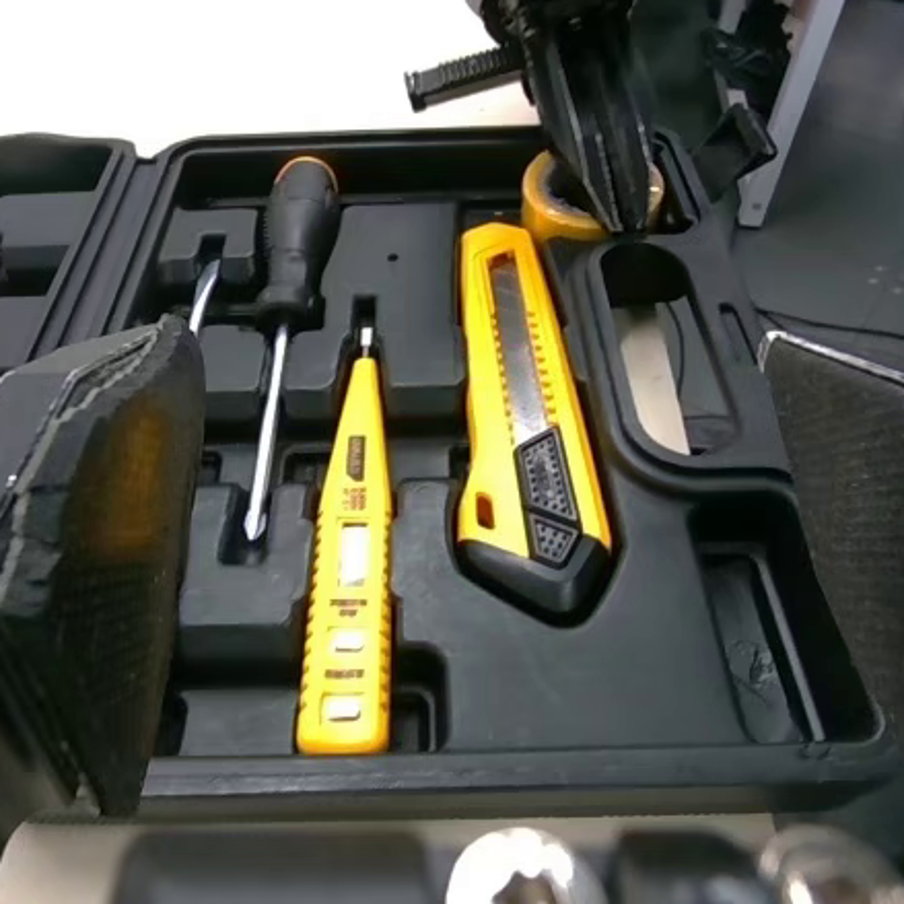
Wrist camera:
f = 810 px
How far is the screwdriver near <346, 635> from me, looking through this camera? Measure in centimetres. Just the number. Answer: 18.0
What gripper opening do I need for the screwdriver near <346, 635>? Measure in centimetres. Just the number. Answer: 1.7
